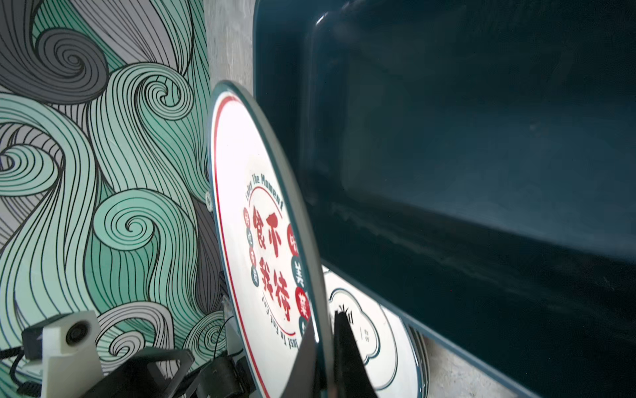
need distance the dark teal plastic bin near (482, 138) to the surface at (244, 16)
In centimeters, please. 42.8 cm
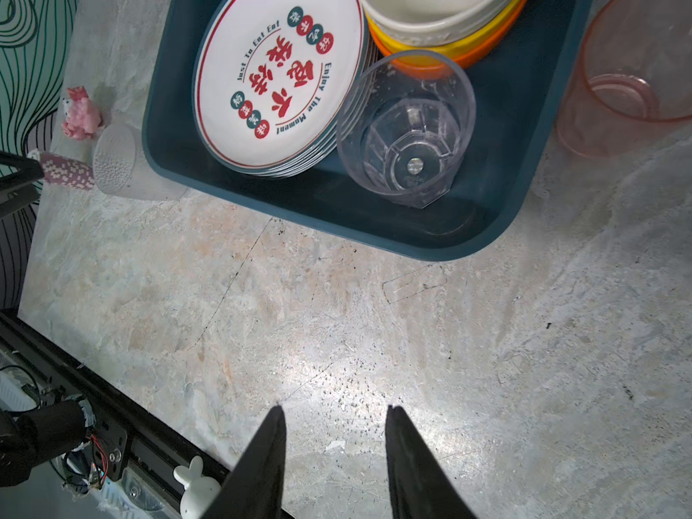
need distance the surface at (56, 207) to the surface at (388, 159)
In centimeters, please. 56.3 cm
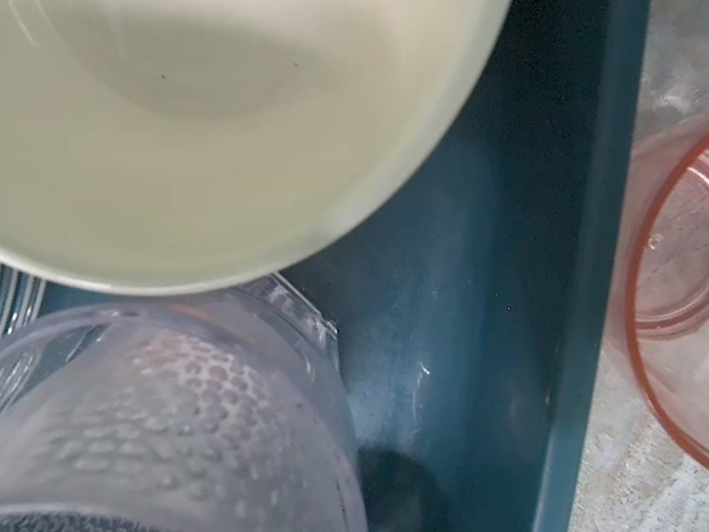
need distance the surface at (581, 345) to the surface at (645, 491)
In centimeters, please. 11.0 cm
